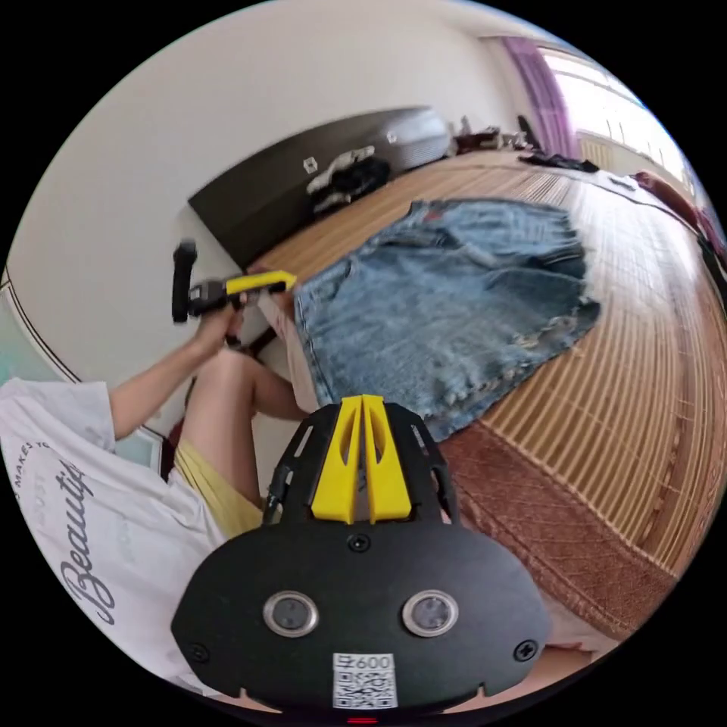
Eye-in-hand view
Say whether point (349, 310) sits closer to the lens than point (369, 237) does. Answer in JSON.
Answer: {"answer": true}
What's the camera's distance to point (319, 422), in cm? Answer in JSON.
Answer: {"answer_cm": 9.2}
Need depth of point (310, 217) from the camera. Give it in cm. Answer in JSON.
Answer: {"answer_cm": 121.5}
